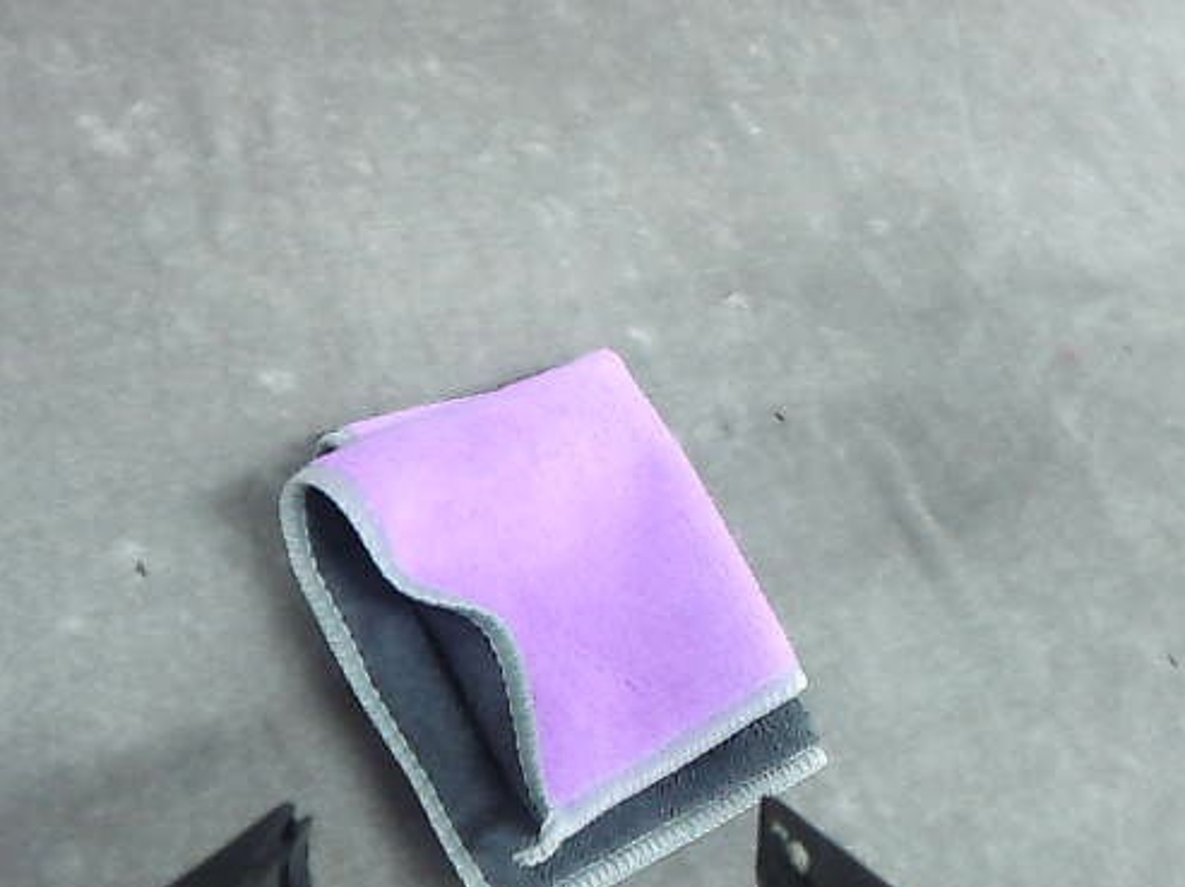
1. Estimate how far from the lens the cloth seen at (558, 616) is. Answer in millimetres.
281 mm
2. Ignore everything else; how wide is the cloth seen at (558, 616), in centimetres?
11.4 cm
